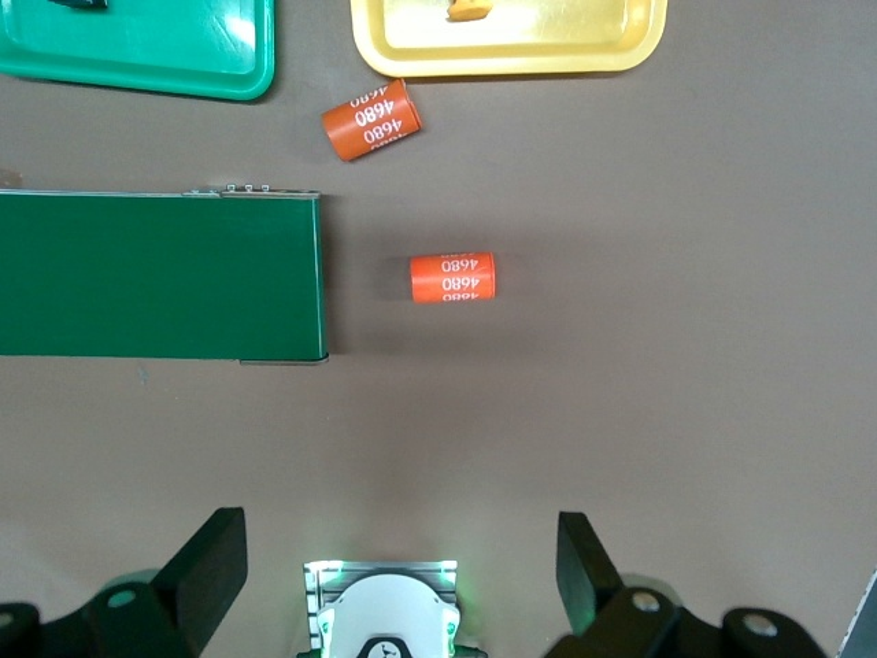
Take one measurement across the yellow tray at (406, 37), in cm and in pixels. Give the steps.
Physical size ≈ 26.0 cm
Opposite edges: (355, 38), (659, 38)
Apparent size = 659 - 355 = 304 px
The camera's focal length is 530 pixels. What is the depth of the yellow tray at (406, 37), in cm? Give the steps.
Distance from the camera = focal length × physical size / apparent size = 530 × 26.0 / 304 = 45.3 cm
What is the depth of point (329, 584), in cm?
69.4
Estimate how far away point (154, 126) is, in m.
0.487
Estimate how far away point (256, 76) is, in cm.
46.2
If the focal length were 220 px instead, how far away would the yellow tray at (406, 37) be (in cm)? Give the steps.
Distance from the camera = focal length × physical size / apparent size = 220 × 26.0 / 304 = 18.8 cm
